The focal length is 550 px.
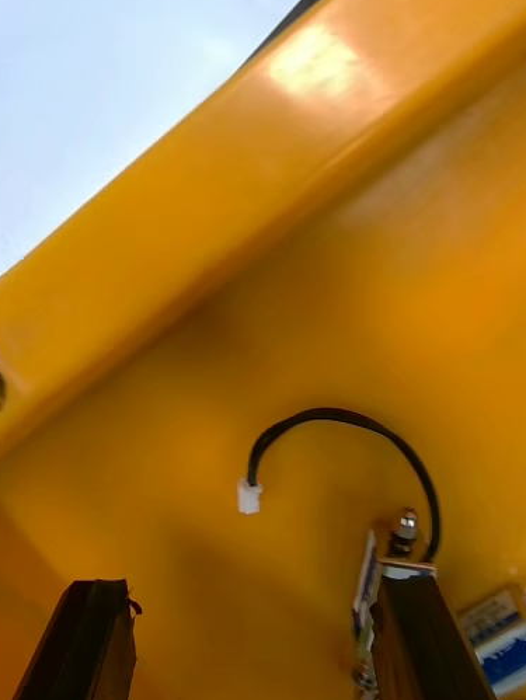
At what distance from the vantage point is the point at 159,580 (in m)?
0.16

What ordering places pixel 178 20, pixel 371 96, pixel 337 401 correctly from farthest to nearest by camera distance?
pixel 337 401, pixel 178 20, pixel 371 96

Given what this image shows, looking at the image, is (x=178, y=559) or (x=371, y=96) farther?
(x=178, y=559)

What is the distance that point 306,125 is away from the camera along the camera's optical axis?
6.2cm

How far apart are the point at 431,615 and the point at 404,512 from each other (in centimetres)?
5.2

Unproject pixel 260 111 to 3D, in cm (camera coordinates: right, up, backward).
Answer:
(0.0, 2.7, -6.2)

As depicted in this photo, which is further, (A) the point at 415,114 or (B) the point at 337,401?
(B) the point at 337,401

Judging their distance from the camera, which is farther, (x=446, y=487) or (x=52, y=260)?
(x=446, y=487)

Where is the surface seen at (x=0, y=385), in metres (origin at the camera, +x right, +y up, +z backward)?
(-0.034, -0.005, -0.072)

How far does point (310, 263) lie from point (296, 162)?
2.68 inches

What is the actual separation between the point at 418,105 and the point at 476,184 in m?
0.07

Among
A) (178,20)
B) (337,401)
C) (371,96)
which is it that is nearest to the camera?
(371,96)

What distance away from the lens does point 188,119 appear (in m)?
0.06

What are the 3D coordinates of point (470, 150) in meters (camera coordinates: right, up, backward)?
(0.046, 0.044, -0.122)

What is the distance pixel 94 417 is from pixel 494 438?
102 millimetres

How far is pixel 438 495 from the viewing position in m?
0.14

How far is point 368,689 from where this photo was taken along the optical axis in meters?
0.15

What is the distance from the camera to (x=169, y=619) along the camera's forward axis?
15.8 centimetres

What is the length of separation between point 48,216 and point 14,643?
106 mm

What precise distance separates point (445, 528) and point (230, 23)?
0.432ft

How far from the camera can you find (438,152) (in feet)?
0.40

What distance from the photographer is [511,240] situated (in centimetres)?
12.5

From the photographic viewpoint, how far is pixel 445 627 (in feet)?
0.29
